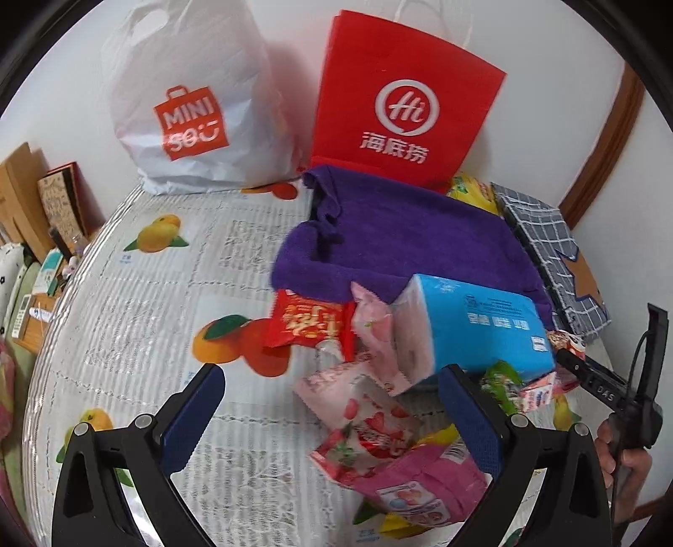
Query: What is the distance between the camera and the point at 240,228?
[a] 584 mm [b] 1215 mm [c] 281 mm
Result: c
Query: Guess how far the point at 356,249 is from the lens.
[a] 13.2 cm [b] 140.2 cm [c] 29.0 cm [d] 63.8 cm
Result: c
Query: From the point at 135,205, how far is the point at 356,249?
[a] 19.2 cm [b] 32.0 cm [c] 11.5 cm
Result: b
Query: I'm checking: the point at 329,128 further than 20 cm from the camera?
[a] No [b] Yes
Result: b
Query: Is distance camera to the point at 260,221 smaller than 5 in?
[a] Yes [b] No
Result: b
